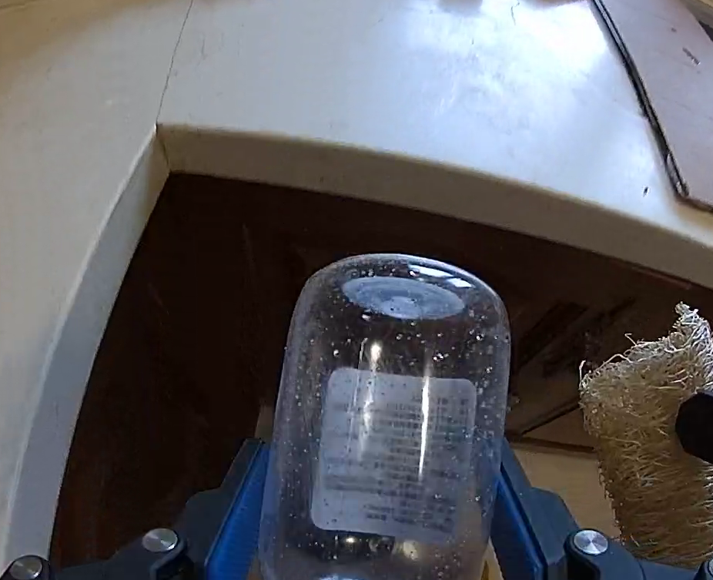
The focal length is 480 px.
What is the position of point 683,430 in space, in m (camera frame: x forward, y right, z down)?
(0.109, 0.095, 0.039)

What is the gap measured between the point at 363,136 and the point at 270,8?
15.0cm

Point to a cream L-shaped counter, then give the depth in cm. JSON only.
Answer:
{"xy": [371, 64], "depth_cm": 26.5}

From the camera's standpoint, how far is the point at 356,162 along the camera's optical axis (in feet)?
0.785

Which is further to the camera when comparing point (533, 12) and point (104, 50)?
point (533, 12)

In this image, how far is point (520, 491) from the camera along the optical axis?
8.4cm

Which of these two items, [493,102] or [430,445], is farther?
[493,102]

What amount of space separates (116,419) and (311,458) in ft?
0.864

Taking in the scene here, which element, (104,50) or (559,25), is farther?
(559,25)

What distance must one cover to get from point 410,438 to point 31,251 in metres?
0.208

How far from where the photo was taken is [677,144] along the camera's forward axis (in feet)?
0.832

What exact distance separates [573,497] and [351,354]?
3.227ft

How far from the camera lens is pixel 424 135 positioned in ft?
0.785

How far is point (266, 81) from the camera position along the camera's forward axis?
9.92 inches

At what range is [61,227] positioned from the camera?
20.1 cm

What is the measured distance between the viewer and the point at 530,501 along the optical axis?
0.081 metres

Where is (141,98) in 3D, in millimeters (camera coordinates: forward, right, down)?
(243, -126, -115)

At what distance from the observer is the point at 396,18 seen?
29.4 centimetres

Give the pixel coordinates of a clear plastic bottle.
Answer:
(386, 449)
